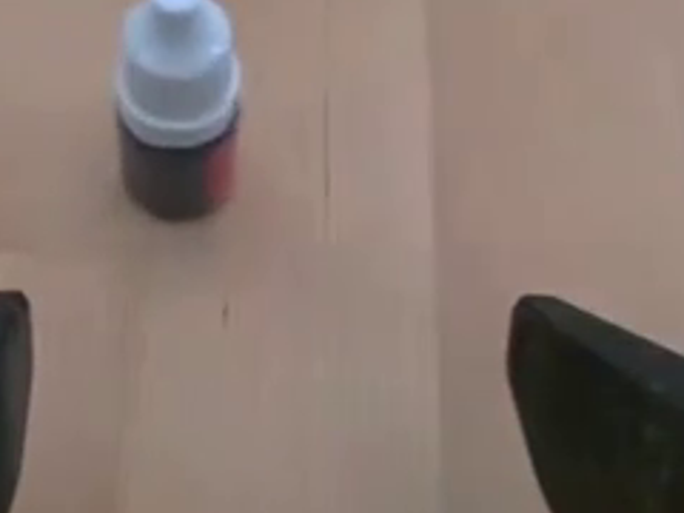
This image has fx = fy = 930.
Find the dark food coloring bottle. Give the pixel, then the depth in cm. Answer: 178,101, 11.9 centimeters
